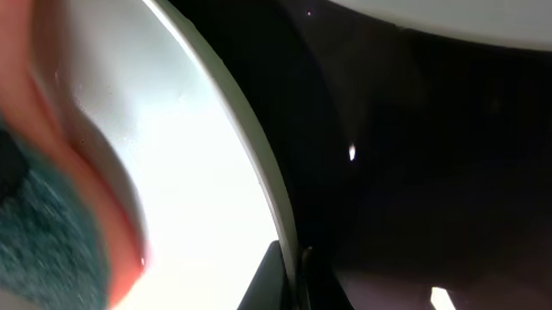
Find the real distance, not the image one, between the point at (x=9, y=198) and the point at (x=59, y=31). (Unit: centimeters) 5.4 cm
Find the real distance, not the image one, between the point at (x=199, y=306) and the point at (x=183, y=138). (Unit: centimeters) 5.9 cm
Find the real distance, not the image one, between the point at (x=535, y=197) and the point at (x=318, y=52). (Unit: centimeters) 5.5 cm
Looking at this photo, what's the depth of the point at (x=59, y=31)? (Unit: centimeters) 11.0 cm
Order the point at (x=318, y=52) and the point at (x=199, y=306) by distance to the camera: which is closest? the point at (x=318, y=52)
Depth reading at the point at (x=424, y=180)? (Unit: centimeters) 8.3 cm
